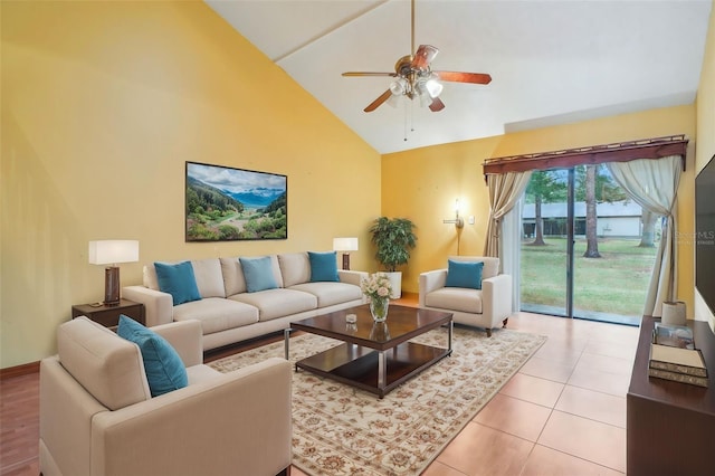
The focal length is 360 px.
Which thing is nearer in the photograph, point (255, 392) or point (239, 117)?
point (255, 392)

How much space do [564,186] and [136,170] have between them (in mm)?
5561

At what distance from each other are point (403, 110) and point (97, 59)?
3849mm

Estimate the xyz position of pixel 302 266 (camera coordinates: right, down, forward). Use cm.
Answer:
(-80, 41, 518)

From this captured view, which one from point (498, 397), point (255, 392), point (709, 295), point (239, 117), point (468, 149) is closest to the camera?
point (255, 392)

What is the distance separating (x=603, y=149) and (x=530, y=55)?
1.71 m

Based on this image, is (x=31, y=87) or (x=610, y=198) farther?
(x=610, y=198)

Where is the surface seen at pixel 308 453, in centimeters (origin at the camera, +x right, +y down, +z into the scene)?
(-28, 123, 205)

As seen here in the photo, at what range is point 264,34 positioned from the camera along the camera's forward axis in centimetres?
465

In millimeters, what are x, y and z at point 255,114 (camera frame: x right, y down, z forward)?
(-1421, -1716, 4977)

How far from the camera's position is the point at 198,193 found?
4387 mm

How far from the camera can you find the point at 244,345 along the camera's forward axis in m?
3.94

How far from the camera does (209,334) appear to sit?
11.3 ft

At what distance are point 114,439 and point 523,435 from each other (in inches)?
86.4

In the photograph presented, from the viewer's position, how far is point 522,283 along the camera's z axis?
5.60 meters

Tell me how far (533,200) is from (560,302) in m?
1.57

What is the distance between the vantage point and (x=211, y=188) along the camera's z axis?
451 centimetres

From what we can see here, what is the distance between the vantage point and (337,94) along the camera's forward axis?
5551mm

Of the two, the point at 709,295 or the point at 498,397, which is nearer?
the point at 709,295

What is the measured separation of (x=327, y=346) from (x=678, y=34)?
4.56m

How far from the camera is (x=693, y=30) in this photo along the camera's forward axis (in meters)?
3.29

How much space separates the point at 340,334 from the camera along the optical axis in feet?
9.55

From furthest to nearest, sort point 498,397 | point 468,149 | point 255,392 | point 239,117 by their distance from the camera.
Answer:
1. point 468,149
2. point 239,117
3. point 498,397
4. point 255,392
